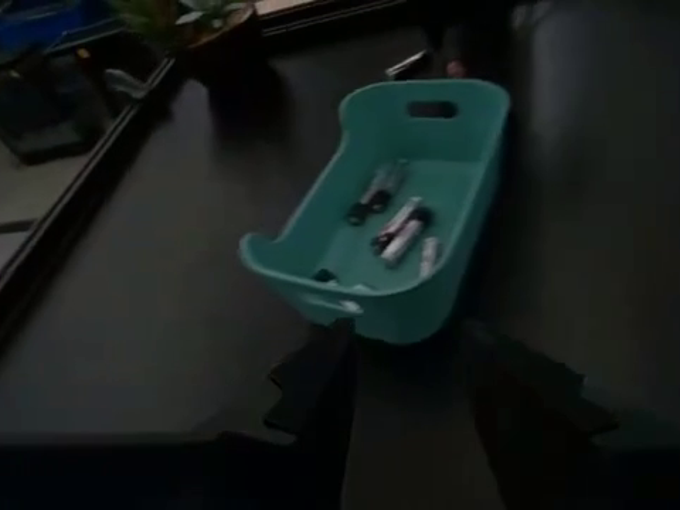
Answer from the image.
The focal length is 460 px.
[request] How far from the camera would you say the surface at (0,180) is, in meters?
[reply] 2.577 m
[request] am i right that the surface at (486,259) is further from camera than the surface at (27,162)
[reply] no
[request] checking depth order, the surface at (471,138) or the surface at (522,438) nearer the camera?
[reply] the surface at (522,438)
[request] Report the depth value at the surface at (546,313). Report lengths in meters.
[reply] 0.215 m
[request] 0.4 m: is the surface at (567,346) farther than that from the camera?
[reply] no
